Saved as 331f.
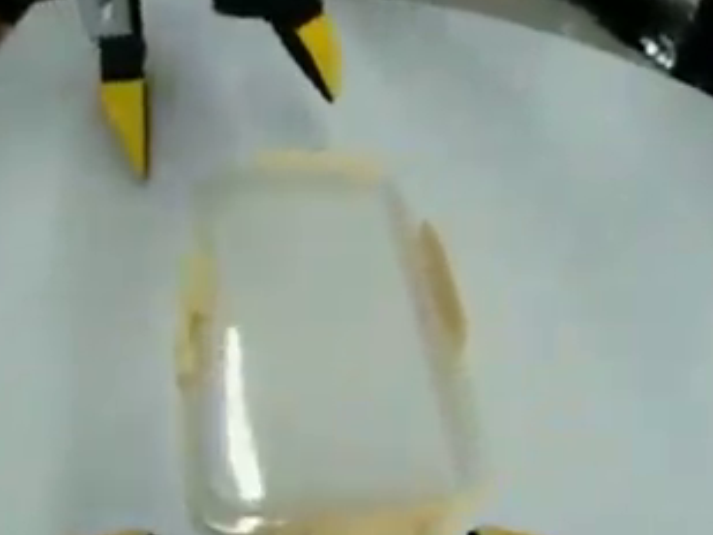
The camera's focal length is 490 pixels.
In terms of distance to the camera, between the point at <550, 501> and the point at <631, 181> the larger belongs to the point at <631, 181>.
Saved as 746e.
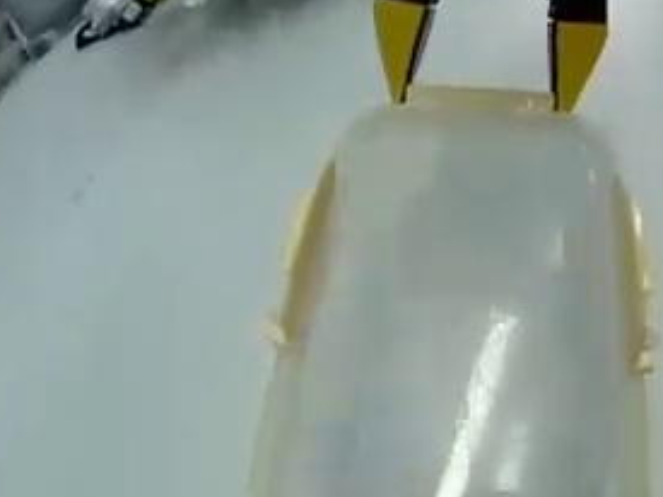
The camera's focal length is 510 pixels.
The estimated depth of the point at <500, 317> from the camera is 192 mm.
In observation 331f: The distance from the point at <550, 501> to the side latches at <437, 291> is 108 mm.
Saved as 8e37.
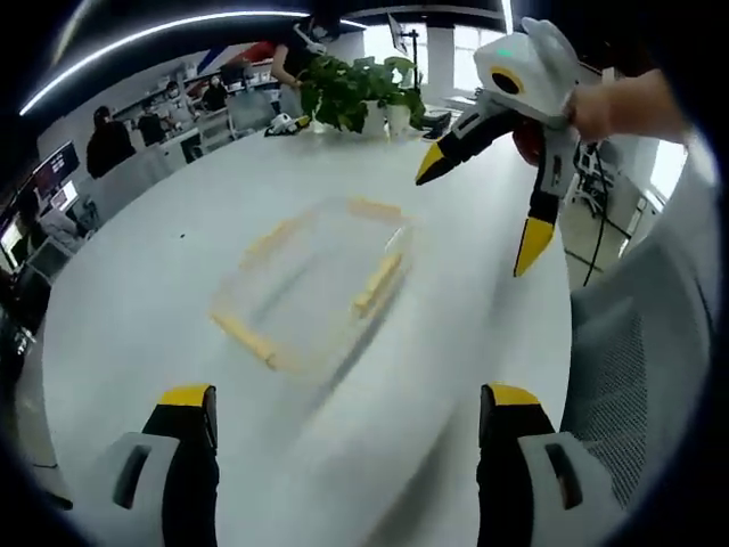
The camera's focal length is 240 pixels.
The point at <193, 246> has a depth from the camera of 327 mm.
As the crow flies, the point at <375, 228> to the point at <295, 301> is 149 mm.
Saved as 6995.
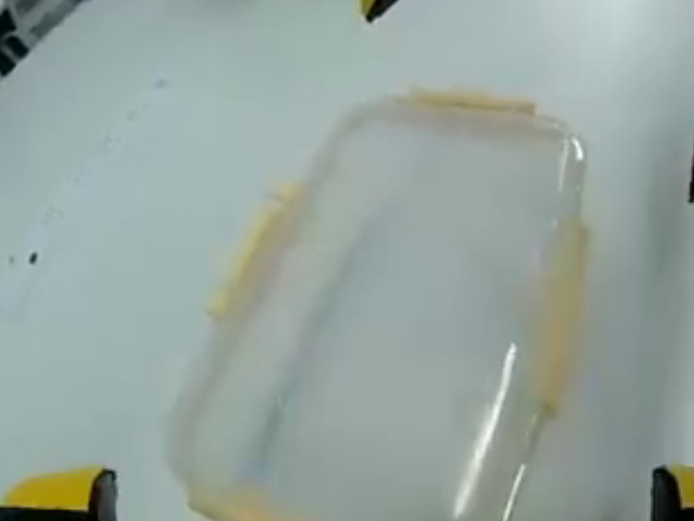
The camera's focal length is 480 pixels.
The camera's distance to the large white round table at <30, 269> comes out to 337 mm.
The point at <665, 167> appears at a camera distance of 224 mm.
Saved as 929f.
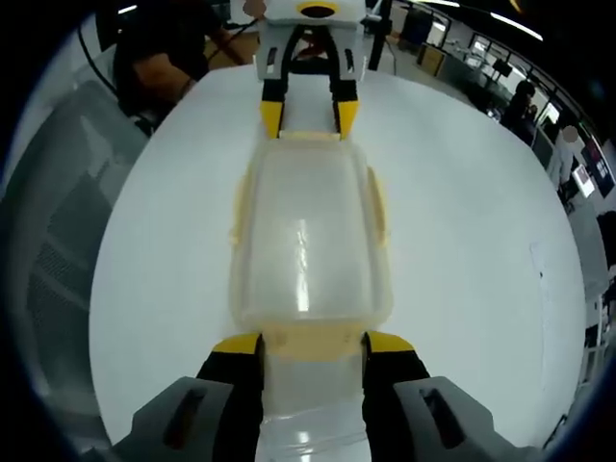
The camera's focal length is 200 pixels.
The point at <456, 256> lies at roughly 157 mm from the camera.
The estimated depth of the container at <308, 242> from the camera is 140 mm.
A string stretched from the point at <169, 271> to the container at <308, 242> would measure 113 mm.
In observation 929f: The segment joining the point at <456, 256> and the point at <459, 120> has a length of 358 mm.
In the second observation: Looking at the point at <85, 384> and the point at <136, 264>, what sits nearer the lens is the point at <85, 384>.
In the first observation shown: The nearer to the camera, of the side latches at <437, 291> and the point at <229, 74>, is the side latches at <437, 291>.
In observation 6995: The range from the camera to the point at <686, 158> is 223 mm.
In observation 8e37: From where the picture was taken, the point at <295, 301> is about 244 mm away.
